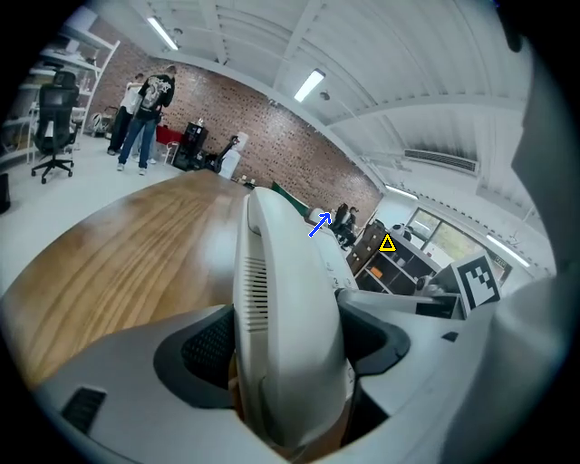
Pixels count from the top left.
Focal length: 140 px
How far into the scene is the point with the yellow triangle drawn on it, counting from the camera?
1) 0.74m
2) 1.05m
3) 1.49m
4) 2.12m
3
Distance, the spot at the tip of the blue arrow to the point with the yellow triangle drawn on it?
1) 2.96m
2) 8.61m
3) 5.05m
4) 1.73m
1
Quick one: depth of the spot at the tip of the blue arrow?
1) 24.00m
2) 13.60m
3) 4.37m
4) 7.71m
3
